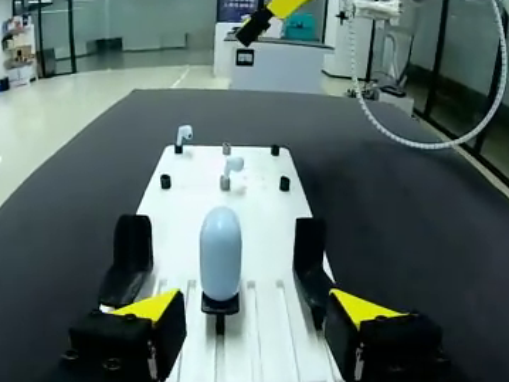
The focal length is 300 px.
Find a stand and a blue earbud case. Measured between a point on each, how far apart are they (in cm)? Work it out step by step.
Stand: at (221, 318), depth ≈ 16.3 cm
Blue earbud case: at (221, 254), depth ≈ 14.9 cm
Difference in the image plane ≈ 4.4 cm
Depth difference = 16.3 - 14.9 = 1.4 cm
Total distance = √(difference in the image plane² + depth difference²) = √(4.4² + 1.4²) = 4.6 cm
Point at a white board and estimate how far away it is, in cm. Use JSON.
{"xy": [268, 359], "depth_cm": 14.4}
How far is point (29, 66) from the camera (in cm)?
392.4
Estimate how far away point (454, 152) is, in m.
0.470
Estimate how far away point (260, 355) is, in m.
0.146
